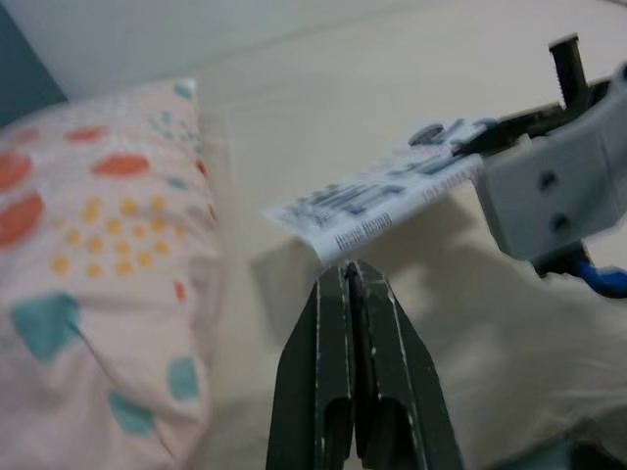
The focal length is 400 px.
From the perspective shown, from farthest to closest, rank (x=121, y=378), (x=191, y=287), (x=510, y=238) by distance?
(x=191, y=287) > (x=121, y=378) > (x=510, y=238)

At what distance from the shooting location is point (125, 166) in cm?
40.7

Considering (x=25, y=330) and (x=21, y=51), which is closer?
(x=25, y=330)

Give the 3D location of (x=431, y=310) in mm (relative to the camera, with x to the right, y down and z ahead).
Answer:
(87, 57, 308)

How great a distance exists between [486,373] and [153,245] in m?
0.287

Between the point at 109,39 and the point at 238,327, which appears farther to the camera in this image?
the point at 109,39

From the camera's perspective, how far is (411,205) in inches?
10.14

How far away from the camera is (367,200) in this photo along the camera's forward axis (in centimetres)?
29.0

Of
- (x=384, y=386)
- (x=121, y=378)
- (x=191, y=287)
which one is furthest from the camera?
(x=191, y=287)

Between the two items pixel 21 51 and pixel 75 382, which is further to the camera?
pixel 21 51

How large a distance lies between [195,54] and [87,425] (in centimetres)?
84.2

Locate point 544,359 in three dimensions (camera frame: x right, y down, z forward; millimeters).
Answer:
(167, 92, 298)

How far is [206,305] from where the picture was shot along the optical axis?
0.339m

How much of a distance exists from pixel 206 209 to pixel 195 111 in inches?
12.80

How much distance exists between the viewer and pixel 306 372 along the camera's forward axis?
72 mm

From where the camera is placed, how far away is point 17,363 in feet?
0.932

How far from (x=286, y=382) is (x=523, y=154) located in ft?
0.508

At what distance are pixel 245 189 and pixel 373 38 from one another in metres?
0.473

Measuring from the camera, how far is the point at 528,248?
0.633ft

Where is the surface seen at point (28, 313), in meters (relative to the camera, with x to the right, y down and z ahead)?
(-0.205, 0.055, 0.285)

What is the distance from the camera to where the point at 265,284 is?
0.376 m

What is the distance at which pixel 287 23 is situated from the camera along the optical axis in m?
0.902
